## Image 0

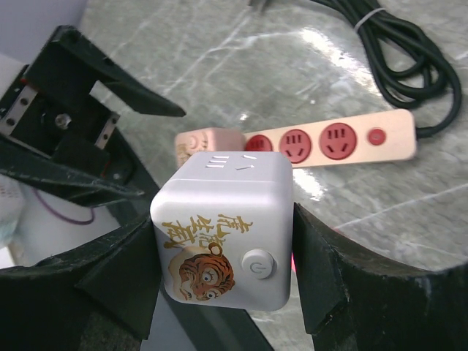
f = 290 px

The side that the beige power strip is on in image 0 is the right.
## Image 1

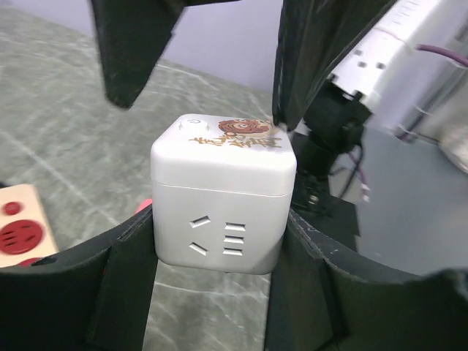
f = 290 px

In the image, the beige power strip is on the left.
